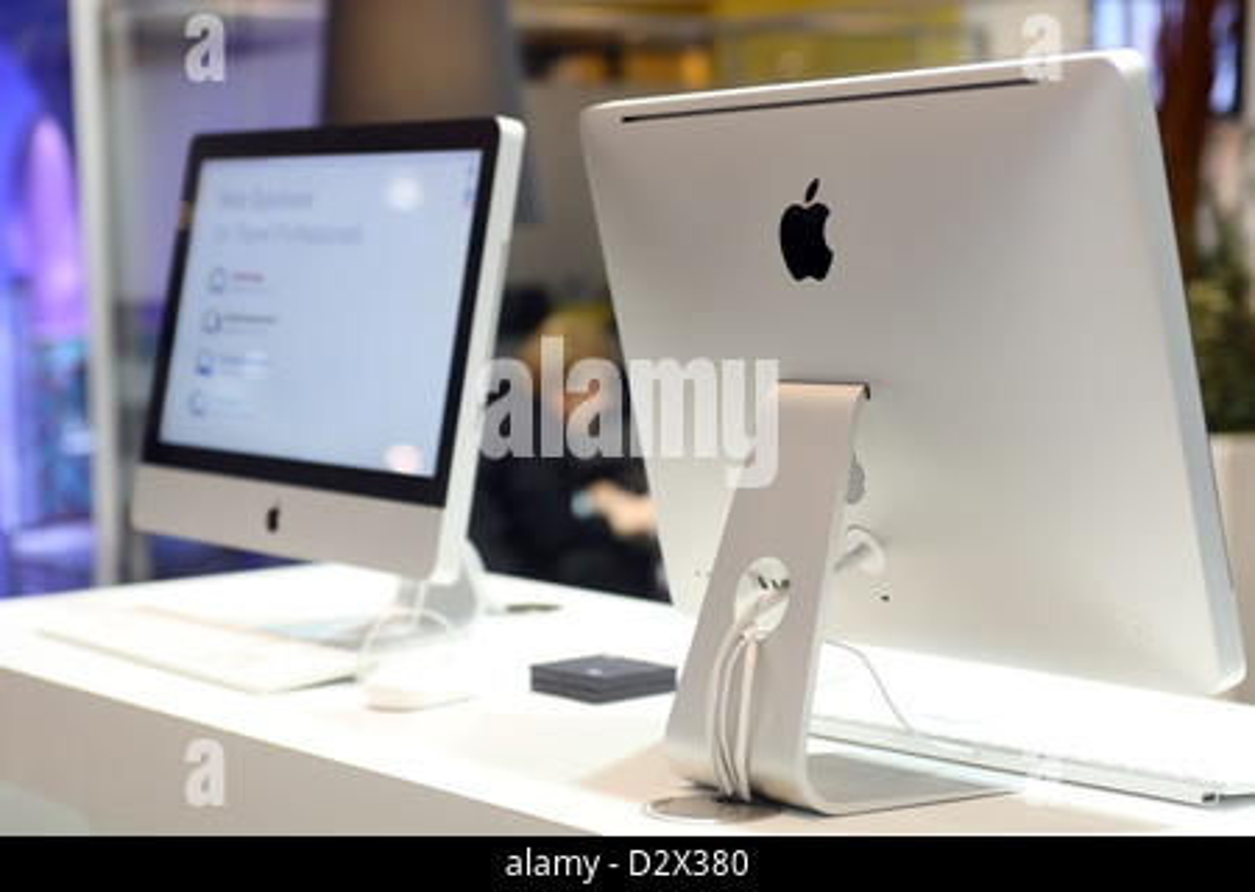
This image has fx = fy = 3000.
The camera is separated from the silver imac computer at (333,341) by 2.7 meters.
The silver imac computer at (333,341) lies at a distance from the imac aluminum stand at (782,634) of about 0.7 meters.
From the viewpoint of this photo, the white keyboard at (204,648) is 2.7 meters away.
Relative to the camera, the imac aluminum stand at (782,634) sits at a depth of 2.2 meters.
The scene depth at the point at (1097,96) is 2.1 meters.
The range from the camera to the point at (771,363) is 2.3 meters.
Of the two, the point at (369,430) and the point at (1091,578), the farther is the point at (369,430).
